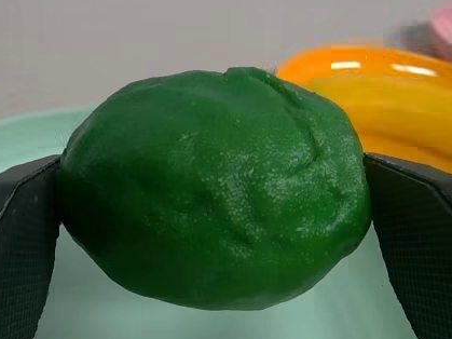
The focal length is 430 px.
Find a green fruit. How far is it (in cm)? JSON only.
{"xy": [213, 186], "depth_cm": 7.4}
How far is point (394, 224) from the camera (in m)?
0.085
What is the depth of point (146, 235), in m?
0.077
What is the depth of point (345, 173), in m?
0.086
